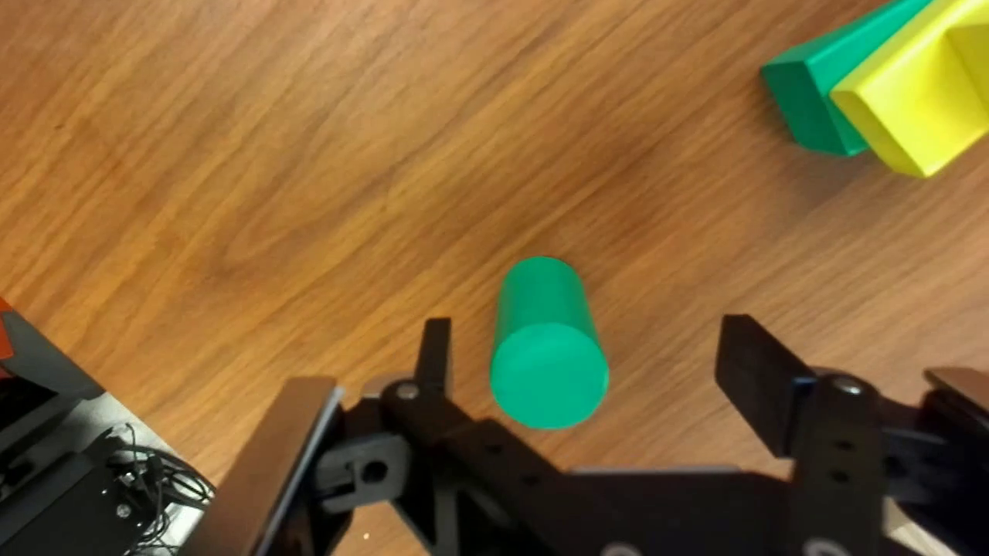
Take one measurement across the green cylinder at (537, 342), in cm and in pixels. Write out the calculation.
Actual size ≈ 2.6 cm
Endpoints: (494, 342), (599, 342)
Size in pixels = 599 − 494 = 105 px
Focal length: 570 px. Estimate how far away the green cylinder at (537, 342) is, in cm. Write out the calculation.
Distance from the camera = focal length × actual size / size in pixels = 570 × 2.6 / 105 = 14.1 cm
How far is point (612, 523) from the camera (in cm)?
7.4
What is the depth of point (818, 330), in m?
0.194
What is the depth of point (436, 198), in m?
0.189
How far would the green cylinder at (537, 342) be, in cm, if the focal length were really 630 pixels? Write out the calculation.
Distance from the camera = focal length × actual size / size in pixels = 630 × 2.6 / 105 = 15.6 cm
